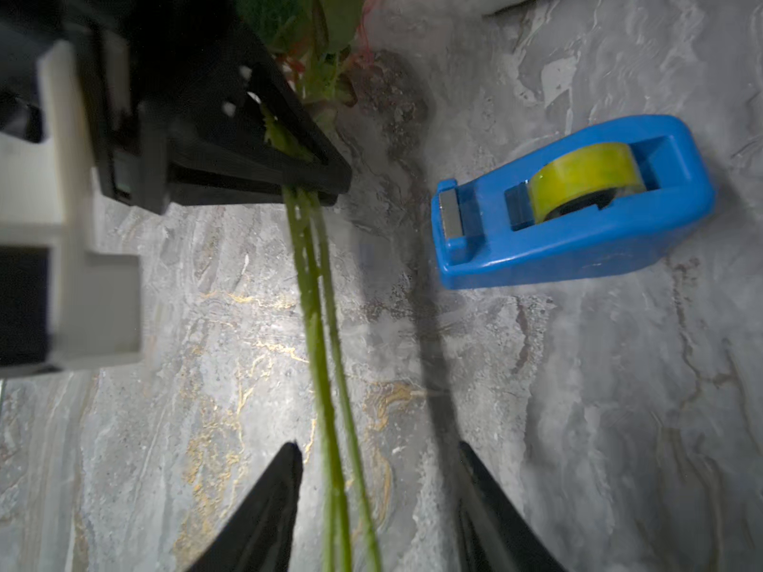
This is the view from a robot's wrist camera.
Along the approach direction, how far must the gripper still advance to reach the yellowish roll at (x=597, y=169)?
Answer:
approximately 7.4 cm
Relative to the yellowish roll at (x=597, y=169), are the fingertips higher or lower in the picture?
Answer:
lower
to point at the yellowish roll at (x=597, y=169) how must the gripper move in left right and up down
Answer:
8.9 cm right and 6.7 cm up
